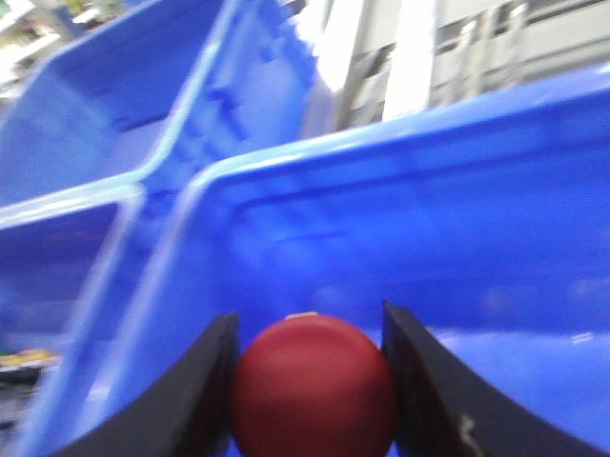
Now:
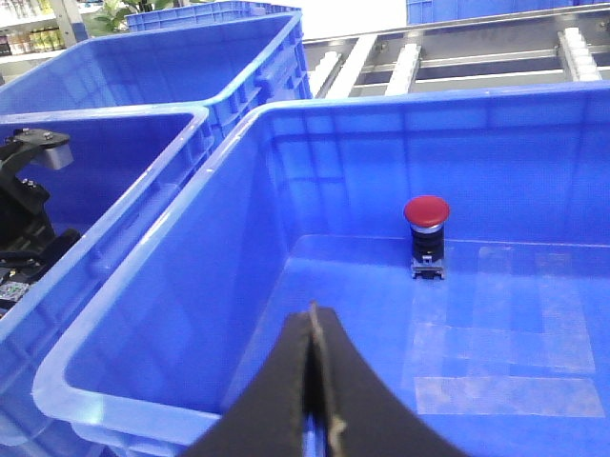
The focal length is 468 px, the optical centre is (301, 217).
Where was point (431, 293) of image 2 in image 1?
[511, 381]
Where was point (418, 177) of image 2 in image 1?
[454, 218]
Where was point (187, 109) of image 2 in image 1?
[119, 193]
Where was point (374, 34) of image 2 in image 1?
out of view
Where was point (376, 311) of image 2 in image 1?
hidden
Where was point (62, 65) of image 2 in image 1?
[28, 107]
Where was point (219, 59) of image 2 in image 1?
[185, 38]
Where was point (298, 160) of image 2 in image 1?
[280, 221]
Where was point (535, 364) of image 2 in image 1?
out of view
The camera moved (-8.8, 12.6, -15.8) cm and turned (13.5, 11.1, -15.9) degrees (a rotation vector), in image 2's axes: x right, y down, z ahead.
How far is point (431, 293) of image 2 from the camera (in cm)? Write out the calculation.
Same point in image 1: (511, 381)
Lens distortion: small
Without the rotation = (511, 381) rotated by (-13.5, -11.1, 15.9) degrees = (359, 548)
Parallax in y = 548 - 293 = 255 px
Pixels from centre = 548 - 217 = 331 px
Depth = (focal length × move down - pixels from centre × move ahead) / parallax = (468 × 12.6 - 331 × (-15.8)) / 255 = (5896.8 - (-5229.8)) / 255 = 11126.6 / 255 = 43.6 cm
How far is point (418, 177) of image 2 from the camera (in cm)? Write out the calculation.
Same point in image 1: (454, 218)
Lens distortion: small
Without the rotation = (454, 218) rotated by (-13.5, -11.1, 15.9) degrees = (342, 357)
Parallax in y = 357 - 177 = 180 px
Pixels from centre = 357 - 217 = 140 px
Depth = (focal length × move down - pixels from centre × move ahead) / parallax = (468 × 12.6 - 140 × (-15.8)) / 180 = (5896.8 - (-2212)) / 180 = 8108.8 / 180 = 45.0 cm
